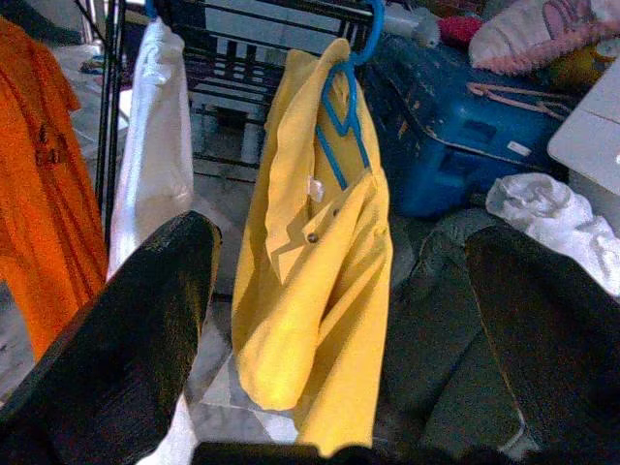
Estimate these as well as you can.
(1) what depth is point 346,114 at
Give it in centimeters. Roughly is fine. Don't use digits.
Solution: Forty-three centimetres.
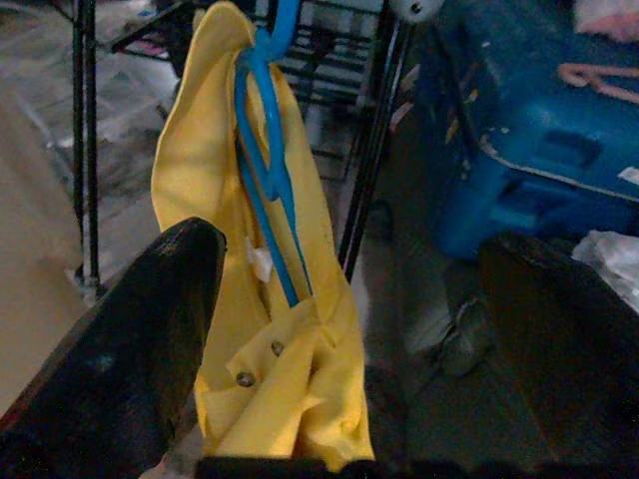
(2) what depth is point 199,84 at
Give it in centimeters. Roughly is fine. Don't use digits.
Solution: Nineteen centimetres.
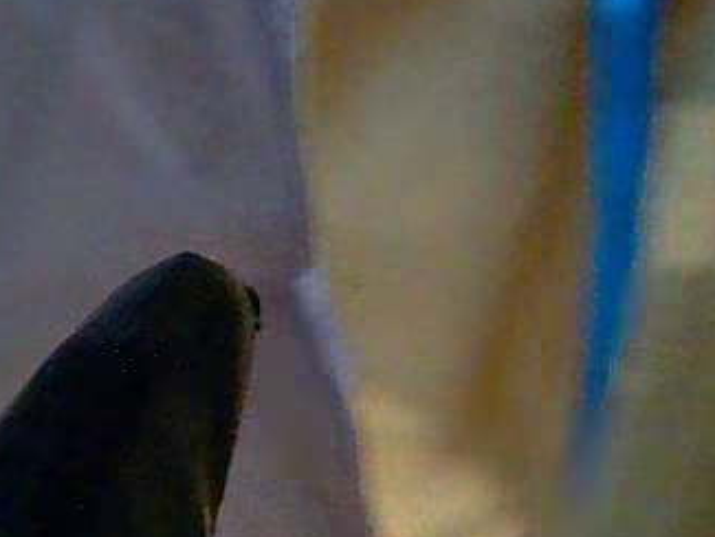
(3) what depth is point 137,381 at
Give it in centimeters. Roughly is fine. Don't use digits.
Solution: Eight centimetres.
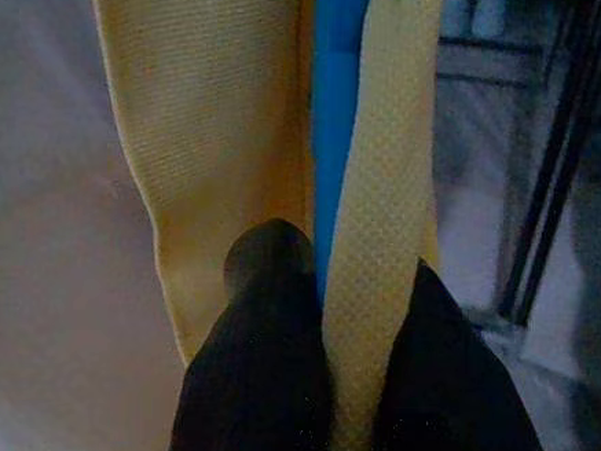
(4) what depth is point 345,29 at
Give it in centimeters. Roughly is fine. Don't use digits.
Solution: Seven centimetres.
